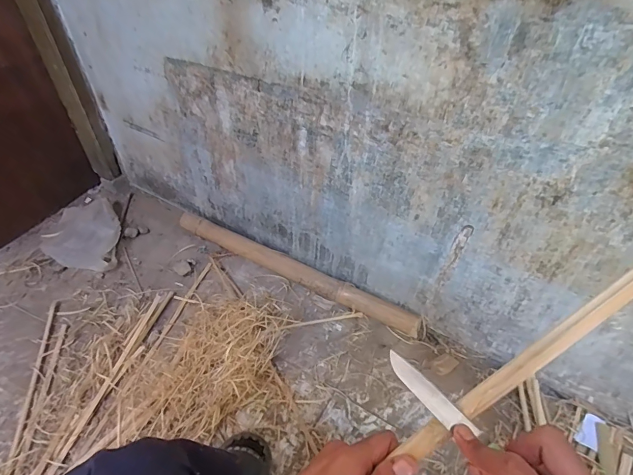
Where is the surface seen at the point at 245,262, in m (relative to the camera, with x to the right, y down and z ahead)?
(-0.245, 0.087, 1.310)

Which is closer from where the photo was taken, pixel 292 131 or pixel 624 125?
pixel 624 125

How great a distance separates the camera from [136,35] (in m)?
1.046

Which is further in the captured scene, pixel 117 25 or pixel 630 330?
pixel 117 25

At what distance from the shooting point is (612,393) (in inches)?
37.45

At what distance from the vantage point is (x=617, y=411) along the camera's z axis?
38.12 inches

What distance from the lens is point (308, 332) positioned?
1.125 m

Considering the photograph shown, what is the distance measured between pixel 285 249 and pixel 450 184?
60.9cm

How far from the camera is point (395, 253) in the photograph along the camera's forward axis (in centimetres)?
102.9

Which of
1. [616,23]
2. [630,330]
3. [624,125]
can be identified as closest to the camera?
[616,23]

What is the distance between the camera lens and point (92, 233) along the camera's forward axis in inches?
54.74

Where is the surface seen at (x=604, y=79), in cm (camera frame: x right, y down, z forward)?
(41.7, -22.8, 59.1)

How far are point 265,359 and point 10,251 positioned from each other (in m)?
1.120

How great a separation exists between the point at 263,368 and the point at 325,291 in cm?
30.9

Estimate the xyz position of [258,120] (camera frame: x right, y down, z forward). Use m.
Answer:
(-0.150, -0.299, 0.996)

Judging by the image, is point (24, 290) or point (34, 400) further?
point (24, 290)

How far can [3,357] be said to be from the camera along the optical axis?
1.086m

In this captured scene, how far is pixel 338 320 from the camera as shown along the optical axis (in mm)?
1160

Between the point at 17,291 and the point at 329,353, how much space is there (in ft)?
3.493

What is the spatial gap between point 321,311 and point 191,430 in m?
0.481

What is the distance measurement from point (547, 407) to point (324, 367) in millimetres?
563

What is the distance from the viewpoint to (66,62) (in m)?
1.219

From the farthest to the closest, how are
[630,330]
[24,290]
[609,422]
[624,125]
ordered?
[24,290] > [609,422] > [630,330] > [624,125]
